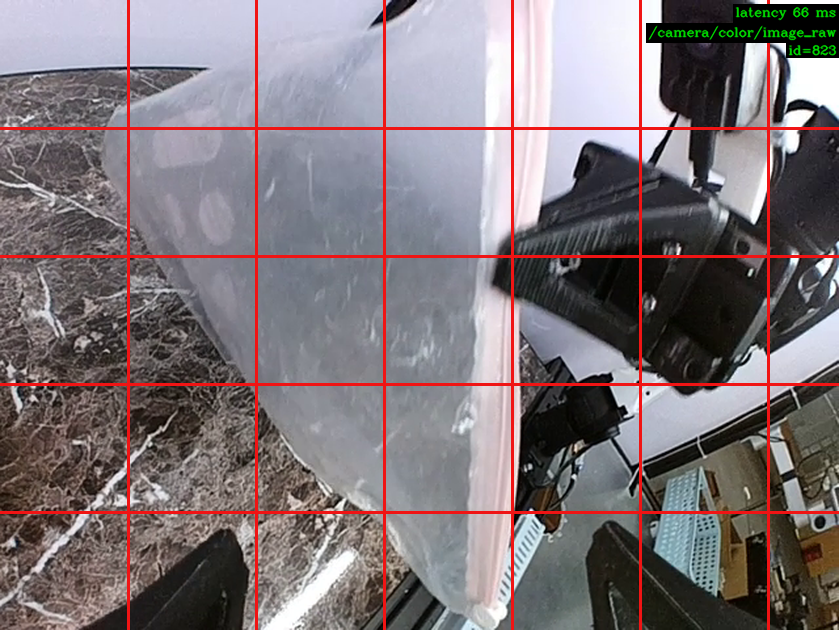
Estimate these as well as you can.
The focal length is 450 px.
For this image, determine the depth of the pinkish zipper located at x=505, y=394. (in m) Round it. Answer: Looks like 0.14 metres.
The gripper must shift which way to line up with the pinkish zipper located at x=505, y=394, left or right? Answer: Hmm, right.
